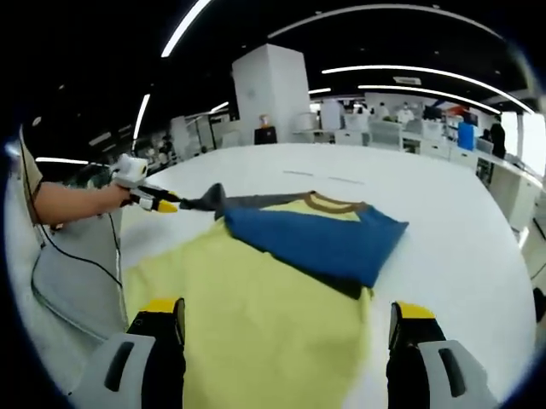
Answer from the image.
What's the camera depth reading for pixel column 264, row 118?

Depth: 272 cm.

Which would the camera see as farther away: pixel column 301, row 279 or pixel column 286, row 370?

That's pixel column 301, row 279.

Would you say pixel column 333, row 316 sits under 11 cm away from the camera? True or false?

false

